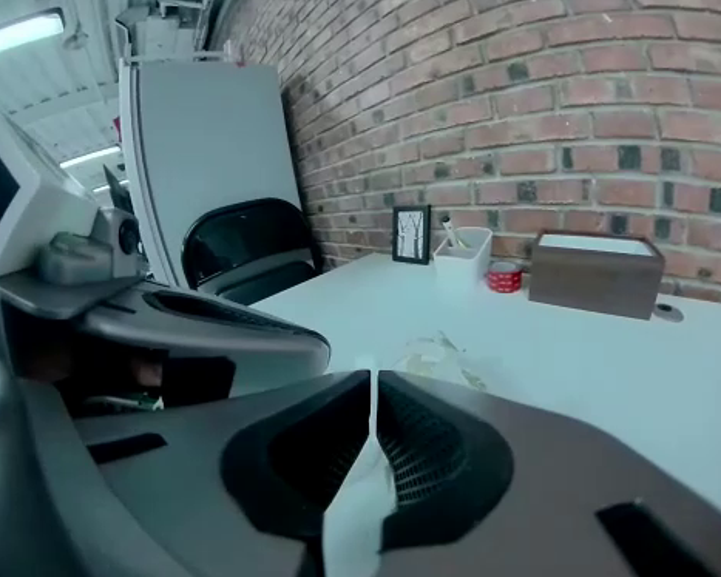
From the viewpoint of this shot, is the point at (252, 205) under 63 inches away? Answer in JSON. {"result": true}
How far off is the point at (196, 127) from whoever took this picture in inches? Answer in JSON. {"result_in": 21.1}
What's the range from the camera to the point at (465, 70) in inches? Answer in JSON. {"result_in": 12.7}
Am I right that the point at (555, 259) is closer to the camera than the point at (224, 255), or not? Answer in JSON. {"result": true}
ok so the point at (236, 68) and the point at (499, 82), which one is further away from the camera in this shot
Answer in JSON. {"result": "point at (236, 68)"}
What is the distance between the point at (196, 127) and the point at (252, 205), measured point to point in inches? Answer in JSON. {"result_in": 12.2}
